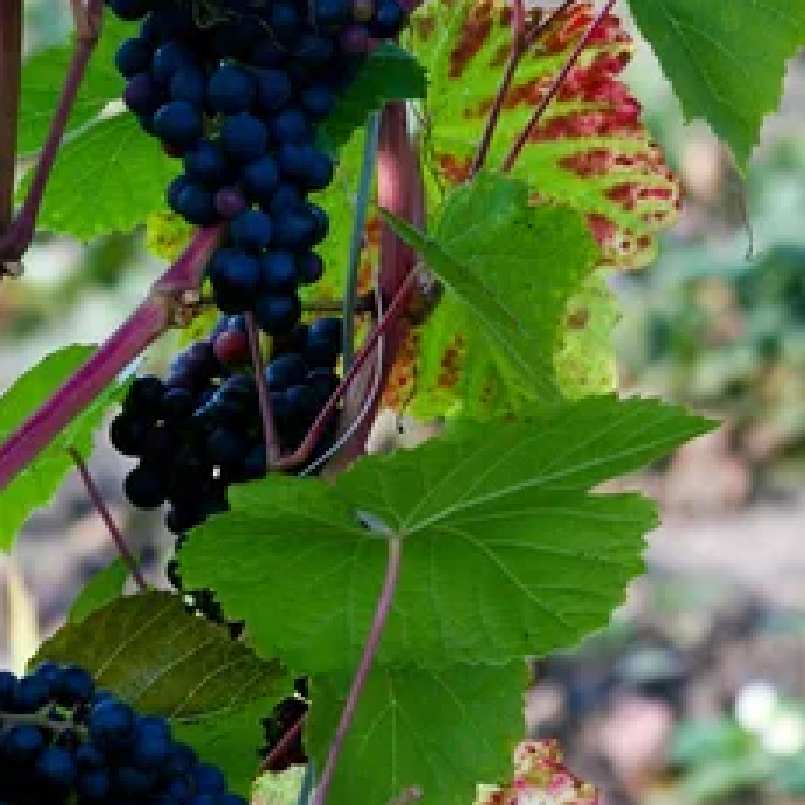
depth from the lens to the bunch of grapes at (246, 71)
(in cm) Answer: Depth: 121.5 cm.
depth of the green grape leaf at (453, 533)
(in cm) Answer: Depth: 122.6 cm.
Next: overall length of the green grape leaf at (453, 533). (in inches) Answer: close to 6.5 in
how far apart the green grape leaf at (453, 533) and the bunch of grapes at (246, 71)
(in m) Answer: About 0.155 m.
